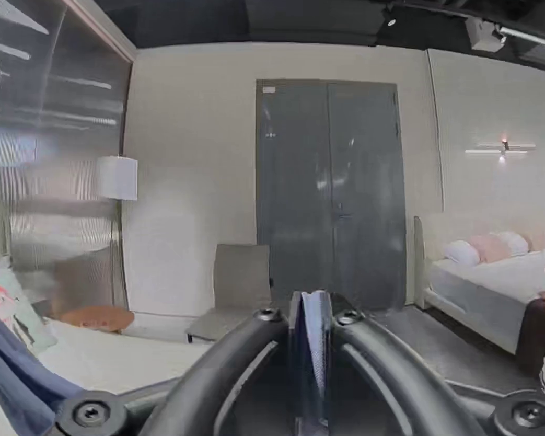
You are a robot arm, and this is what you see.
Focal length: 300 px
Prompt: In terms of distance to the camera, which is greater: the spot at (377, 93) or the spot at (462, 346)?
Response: spot at (377, 93)

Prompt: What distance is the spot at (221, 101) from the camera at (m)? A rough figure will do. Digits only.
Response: 2.7

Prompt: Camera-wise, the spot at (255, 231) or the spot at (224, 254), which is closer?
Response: spot at (224, 254)

